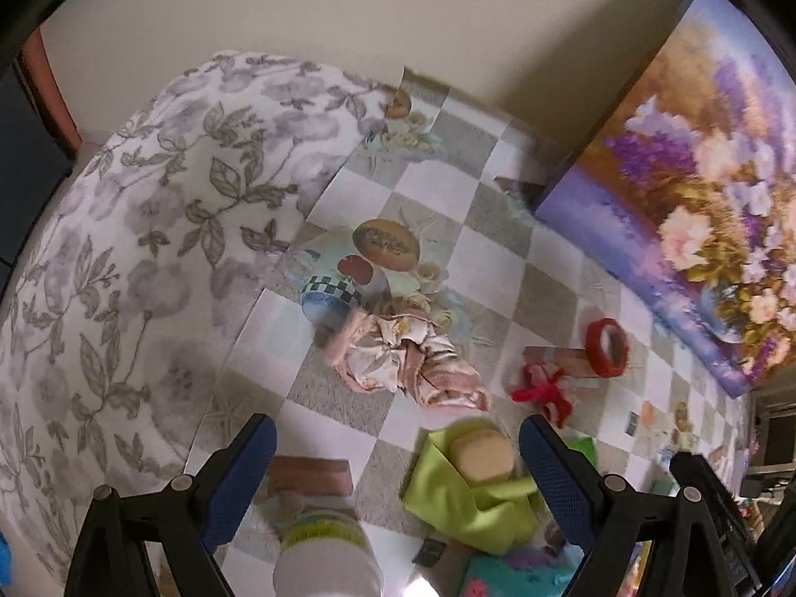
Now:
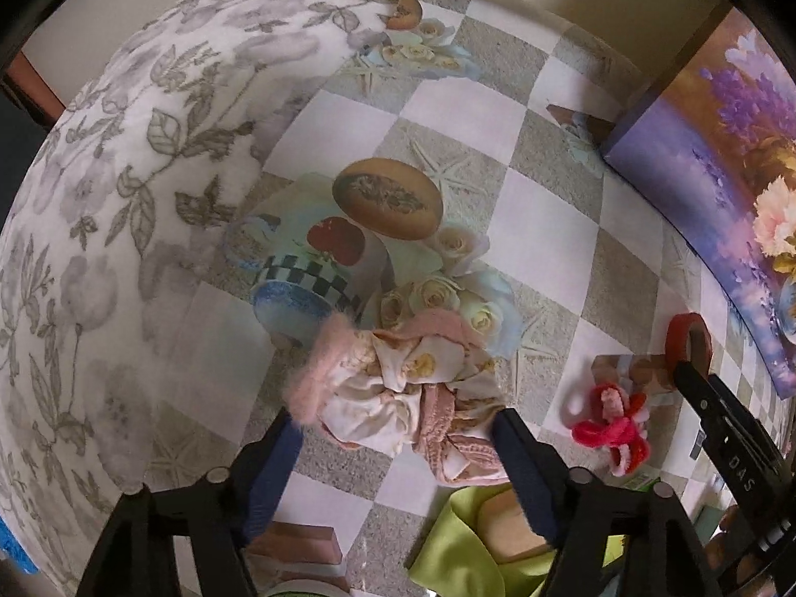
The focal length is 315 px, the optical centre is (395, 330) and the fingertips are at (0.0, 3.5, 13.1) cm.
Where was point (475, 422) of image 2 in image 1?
[439, 363]
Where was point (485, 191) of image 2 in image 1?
[447, 241]
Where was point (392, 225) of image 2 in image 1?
[389, 261]
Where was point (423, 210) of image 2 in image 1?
[408, 253]
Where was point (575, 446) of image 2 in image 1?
[515, 405]
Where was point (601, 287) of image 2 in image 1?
[528, 301]
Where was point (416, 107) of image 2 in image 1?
[404, 184]
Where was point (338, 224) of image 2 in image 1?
[356, 259]
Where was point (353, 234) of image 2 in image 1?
[365, 266]
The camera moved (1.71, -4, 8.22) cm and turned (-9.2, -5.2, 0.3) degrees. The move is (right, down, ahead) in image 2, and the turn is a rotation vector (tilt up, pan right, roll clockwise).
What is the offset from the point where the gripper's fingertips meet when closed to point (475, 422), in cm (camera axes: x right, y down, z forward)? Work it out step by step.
Match in image 1: (439, 363)
Lens distortion: small
With the camera's turn undone = (439, 363) rotated by (9.2, 5.2, -0.3) degrees = (468, 312)
Parallax in y = 312 - 422 = -110 px
Pixels from centre = 312 - 330 = -18 px
Depth = (focal length * move down - pixels from centre * move ahead) / parallax = (315 * (-4) - (-18) * 8.22) / (-110) = (-1260 - (-147.96)) / (-110) = -1112.04 / (-110) = 10.1 cm
Right of the camera: about 2.7 cm
Down from the camera: about 3.1 cm
Offset = (right, down, depth) - fingertips = (2.7, 3.1, 10.1) - (0.0, 3.5, 13.1) = (2.7, -0.4, -3.0) cm
Is that point where the fingertips would close? maybe
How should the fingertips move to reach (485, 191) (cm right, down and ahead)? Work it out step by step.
Match in image 1: (447, 241)
Lens distortion: too large to triangulate
Estimated depth: about 14.5 cm
Right of the camera: about 4.5 cm
Down from the camera: about -7.1 cm
Offset = (right, down, depth) - fingertips = (4.5, -7.1, 14.5) - (0.0, 3.5, 13.1) = (4.5, -10.6, 1.4) cm
Is that point where the fingertips would close? no
